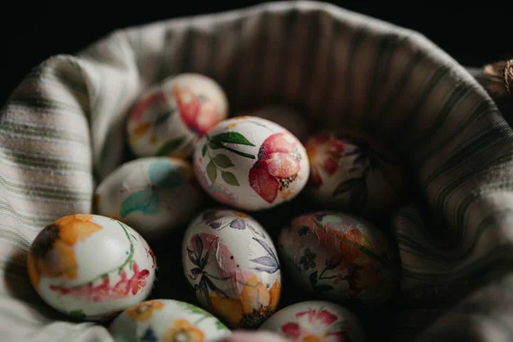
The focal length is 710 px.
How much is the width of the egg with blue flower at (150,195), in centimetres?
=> ~4.1 centimetres.
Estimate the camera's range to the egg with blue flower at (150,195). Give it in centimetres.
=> ~35.0 centimetres.
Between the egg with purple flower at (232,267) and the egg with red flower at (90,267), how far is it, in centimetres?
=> ~6.1 centimetres.
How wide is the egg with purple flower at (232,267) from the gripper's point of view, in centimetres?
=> ~4.1 centimetres.
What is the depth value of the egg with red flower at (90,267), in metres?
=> ~0.301 metres.
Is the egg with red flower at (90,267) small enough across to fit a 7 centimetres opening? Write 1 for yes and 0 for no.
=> 1
